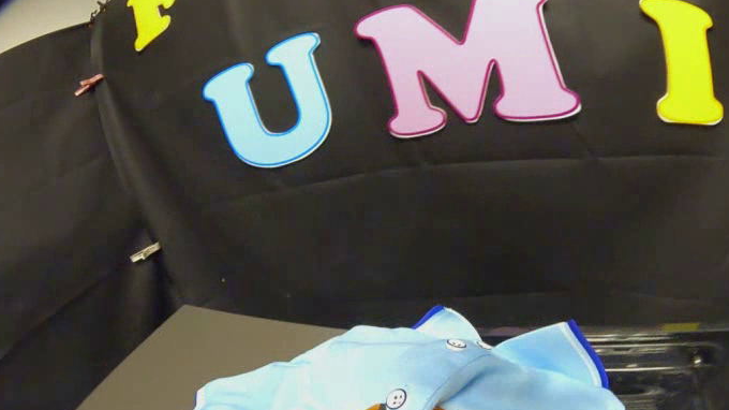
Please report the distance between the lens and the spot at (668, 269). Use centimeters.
55.0 centimeters.
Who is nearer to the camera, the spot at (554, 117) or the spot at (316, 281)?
The spot at (554, 117).
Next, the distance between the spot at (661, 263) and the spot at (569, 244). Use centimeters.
23.5 centimeters.
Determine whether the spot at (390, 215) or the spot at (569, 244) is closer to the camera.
The spot at (569, 244).
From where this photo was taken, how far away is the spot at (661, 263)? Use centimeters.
55.5 centimeters.
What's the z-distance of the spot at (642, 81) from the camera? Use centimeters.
45.6 centimeters.
